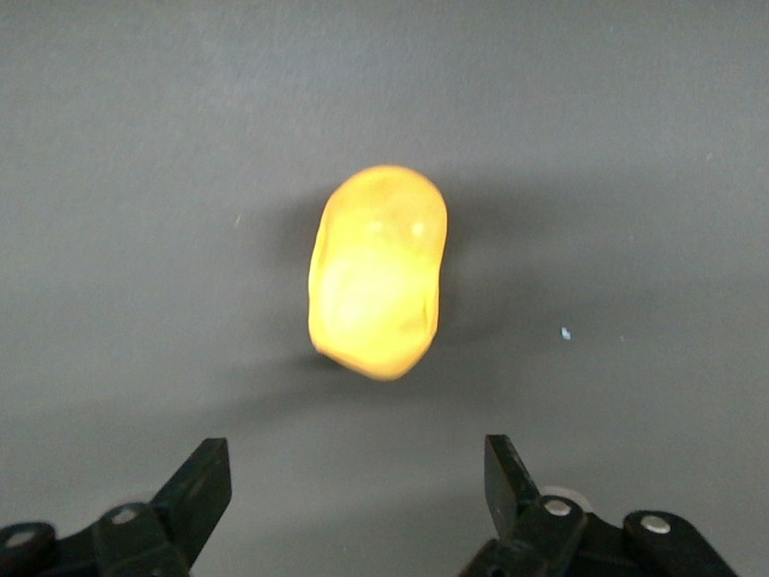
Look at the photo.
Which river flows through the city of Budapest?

The Danube

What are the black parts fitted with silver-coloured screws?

They are the jaws of a gripper.

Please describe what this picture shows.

A smooth, yellow, potato-shaped object rests on a plain grey surface, with the two black jaws of a gripper visible along the lower edge.

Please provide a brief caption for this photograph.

Yellow object before a robotic gripper

How would the gripper need to translate, in its own coordinates, for its tips to touch the potato at 376,272?

0.6cm to the right, 6.9cm up and 2.8cm forward, gripper frame.

